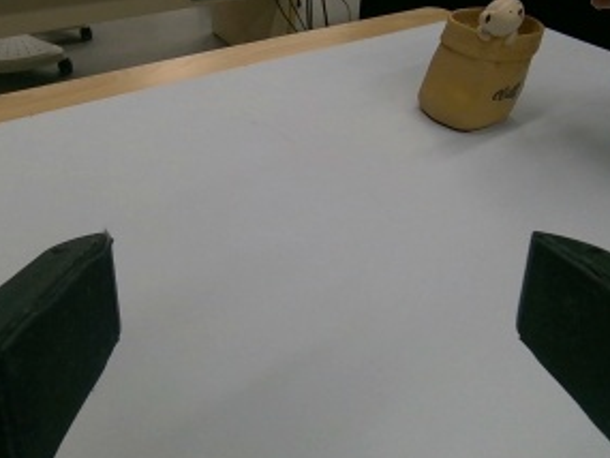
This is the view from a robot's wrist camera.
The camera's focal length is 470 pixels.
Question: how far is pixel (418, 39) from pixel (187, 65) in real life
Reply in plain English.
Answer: Close to 26.7 cm.

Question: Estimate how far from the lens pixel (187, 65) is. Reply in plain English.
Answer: Maybe 49.1 cm.

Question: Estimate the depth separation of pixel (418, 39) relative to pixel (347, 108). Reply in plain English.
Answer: My estimate is 13.9 cm.

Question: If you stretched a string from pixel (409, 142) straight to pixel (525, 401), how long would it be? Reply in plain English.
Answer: It's about 21.5 cm.

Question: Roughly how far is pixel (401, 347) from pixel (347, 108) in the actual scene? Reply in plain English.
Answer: About 24.1 cm, straight-line.

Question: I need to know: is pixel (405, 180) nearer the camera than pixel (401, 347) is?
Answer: No

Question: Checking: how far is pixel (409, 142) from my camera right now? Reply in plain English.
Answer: Around 37.3 cm.

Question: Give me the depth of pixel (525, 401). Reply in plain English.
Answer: Estimated at 21.5 cm.

